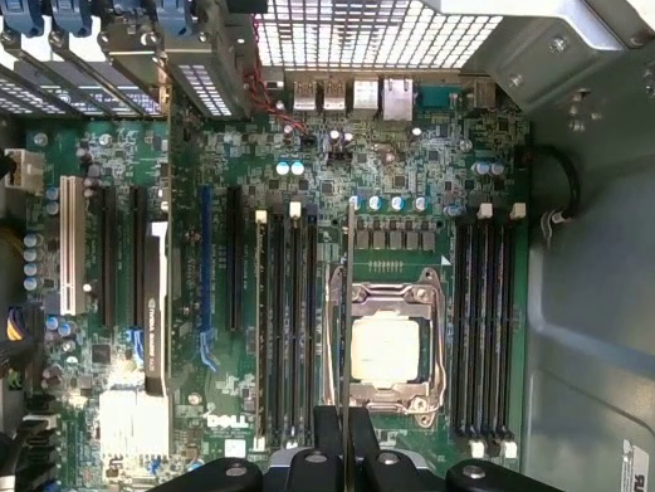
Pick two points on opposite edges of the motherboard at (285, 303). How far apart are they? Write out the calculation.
Actual size ≈ 30.5 cm
Edges: (45, 320), (525, 288)
Apparent size = sqrt((525 - 45)^2 + (320 - 288)^2) = 481 px
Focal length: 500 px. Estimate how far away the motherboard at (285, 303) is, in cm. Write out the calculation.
Distance = focal length * actual size / apparent size = 500 * 30.5 / 481 = 31.7 cm
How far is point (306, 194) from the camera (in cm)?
31.4
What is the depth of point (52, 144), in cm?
31.4
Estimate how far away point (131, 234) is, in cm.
31.0
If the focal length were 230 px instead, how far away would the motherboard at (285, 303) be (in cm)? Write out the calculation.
Distance = focal length * actual size / apparent size = 230 * 30.5 / 481 = 14.6 cm
